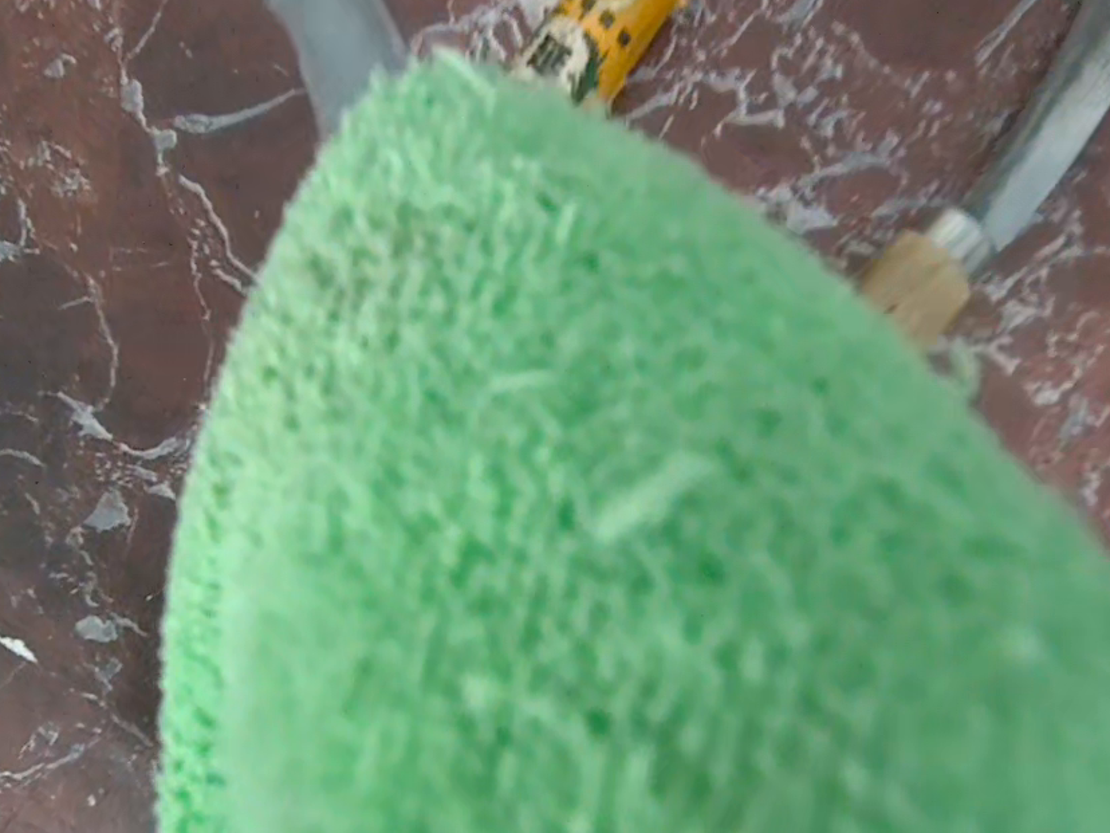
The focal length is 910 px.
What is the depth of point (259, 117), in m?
0.238
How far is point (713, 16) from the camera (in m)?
0.213
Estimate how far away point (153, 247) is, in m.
0.247
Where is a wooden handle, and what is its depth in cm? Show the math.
Pixel: (910, 285)
Edge pixels: (882, 254), (952, 320)
Span in pixels = sqrt((952 - 882)^2 + (320 - 254)^2) = 96 px
Physical span: about 2.0 cm
Depth = focal length * physical span / span in pixels = 910 * 2.0 / 96 = 19.0 cm
